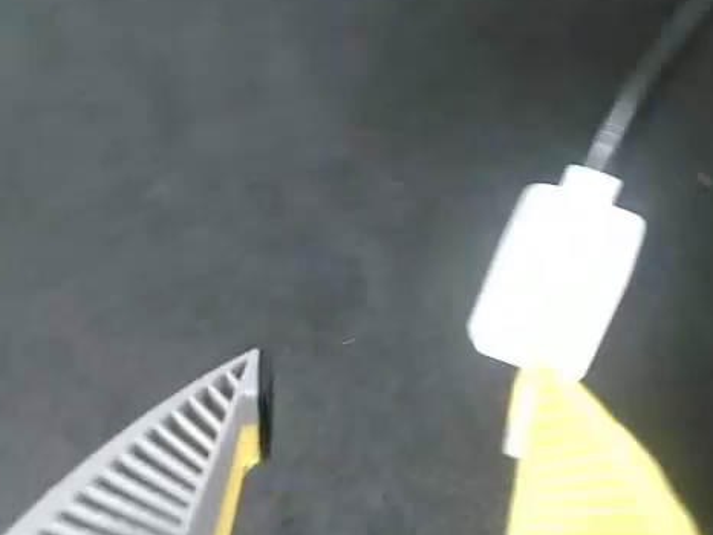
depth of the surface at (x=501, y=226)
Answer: That's 0.206 m.
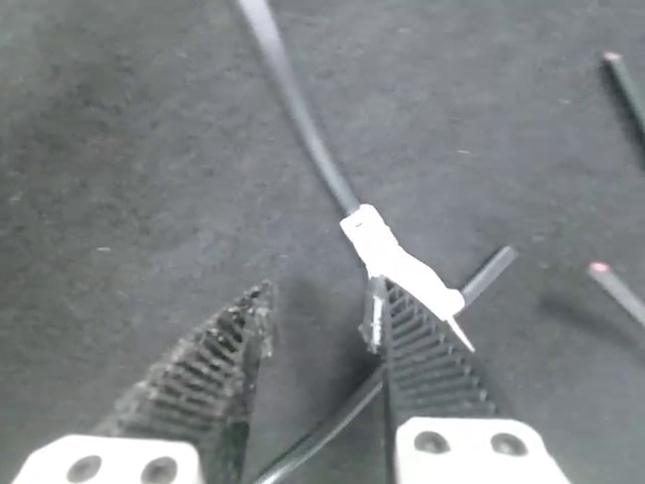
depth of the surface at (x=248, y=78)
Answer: That's 0.127 m.
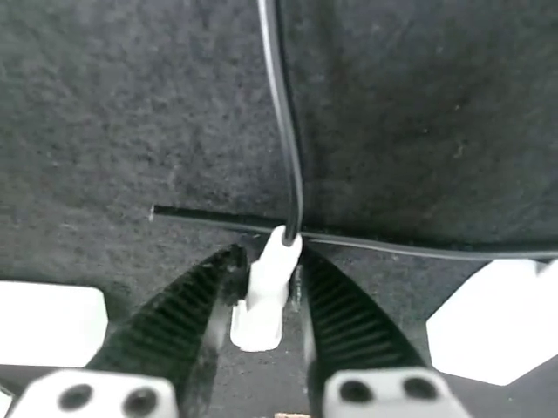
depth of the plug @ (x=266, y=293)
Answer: That's 0.120 m.
